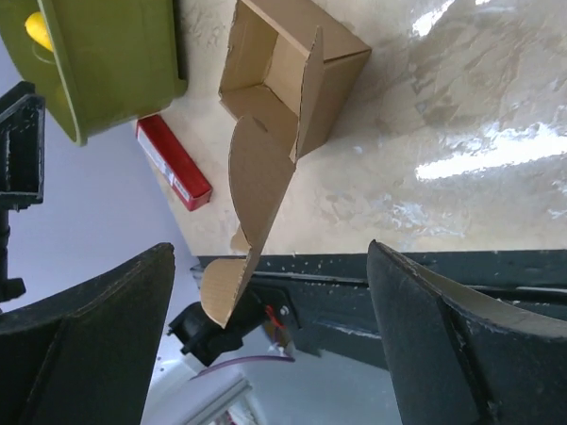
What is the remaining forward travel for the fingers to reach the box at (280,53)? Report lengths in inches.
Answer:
10.8
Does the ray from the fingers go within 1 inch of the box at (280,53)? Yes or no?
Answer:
No.
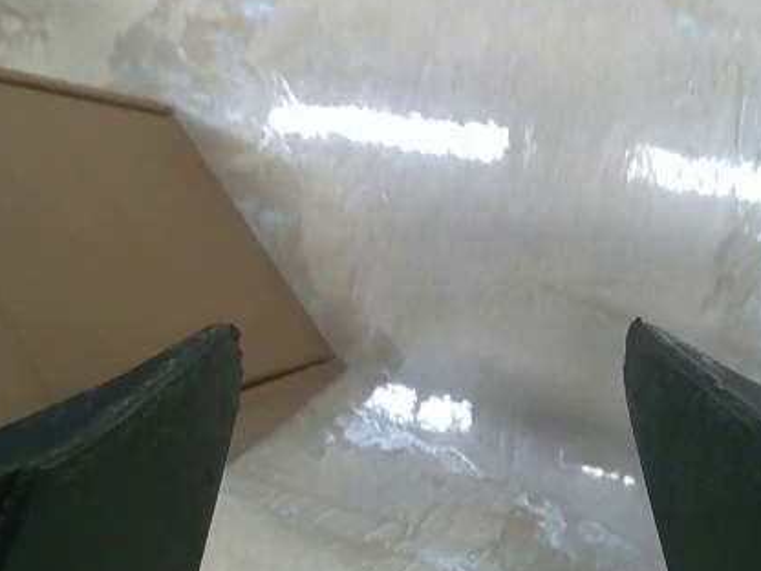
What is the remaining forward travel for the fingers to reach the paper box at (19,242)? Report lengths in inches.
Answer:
0.7
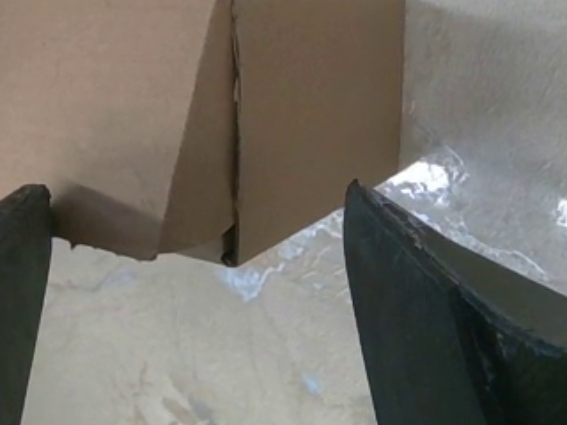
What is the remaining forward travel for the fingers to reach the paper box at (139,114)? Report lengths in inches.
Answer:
0.4
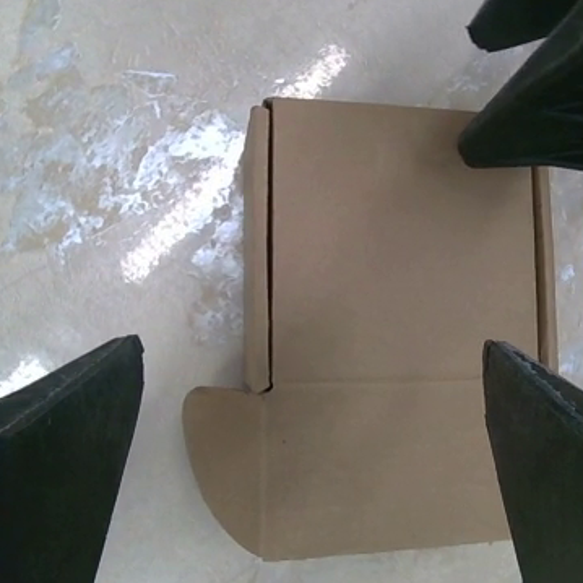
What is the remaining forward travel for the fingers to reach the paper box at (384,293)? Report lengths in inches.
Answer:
2.3
